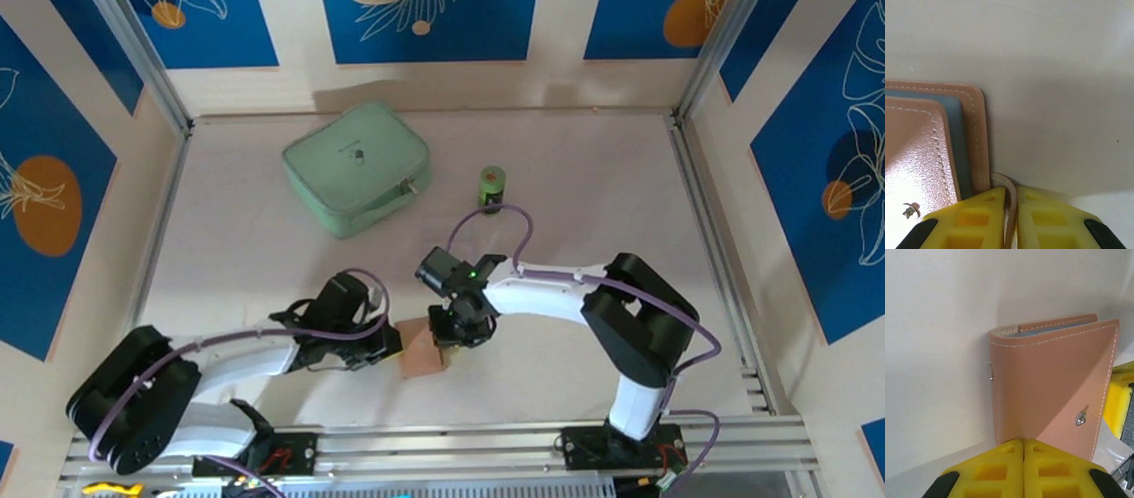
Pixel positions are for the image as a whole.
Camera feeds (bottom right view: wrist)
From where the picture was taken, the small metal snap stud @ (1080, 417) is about 11.8 cm away.
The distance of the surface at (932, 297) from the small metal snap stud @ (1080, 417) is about 9.8 cm.
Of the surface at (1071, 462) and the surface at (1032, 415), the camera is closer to the surface at (1071, 462).
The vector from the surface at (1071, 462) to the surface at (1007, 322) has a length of 6.0 cm.
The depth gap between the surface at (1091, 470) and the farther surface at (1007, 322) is 2.5 cm.
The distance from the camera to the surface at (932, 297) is 6.6 cm.
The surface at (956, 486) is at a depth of 5.7 cm.
